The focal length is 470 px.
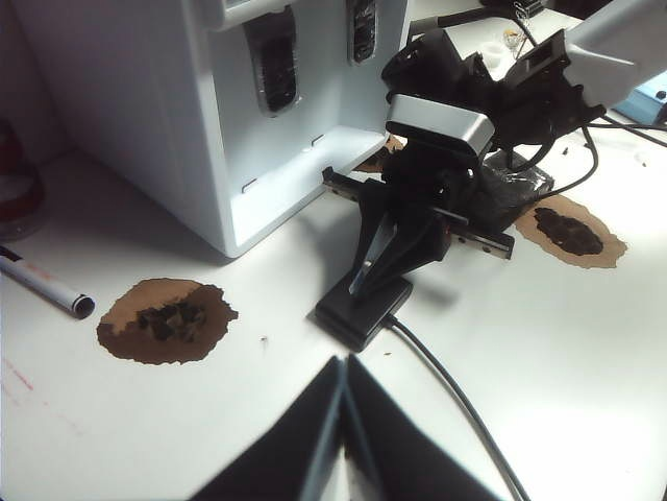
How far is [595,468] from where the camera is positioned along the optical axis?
0.327m

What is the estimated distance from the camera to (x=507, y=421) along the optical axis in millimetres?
345

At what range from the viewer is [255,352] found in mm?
372

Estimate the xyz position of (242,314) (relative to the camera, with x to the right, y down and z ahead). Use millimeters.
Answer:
(-84, 52, 394)

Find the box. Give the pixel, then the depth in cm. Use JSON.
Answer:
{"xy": [354, 314], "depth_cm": 37.2}

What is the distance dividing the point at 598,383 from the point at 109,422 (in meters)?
0.365

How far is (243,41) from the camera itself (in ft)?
1.130

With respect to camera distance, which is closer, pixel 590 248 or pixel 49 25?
pixel 49 25

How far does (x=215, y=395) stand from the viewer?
349 mm

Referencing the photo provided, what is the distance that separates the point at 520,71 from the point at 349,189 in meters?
0.163

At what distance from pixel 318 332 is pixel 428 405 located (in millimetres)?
102

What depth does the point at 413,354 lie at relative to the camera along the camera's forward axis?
1.230 feet

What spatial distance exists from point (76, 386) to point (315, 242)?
224 millimetres

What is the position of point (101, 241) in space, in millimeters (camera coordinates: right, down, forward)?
(-223, -10, 440)

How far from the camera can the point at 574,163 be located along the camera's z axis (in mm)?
544

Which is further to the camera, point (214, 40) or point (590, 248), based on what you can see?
point (590, 248)

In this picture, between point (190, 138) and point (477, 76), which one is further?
point (477, 76)

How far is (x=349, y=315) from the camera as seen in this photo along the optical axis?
1.219ft
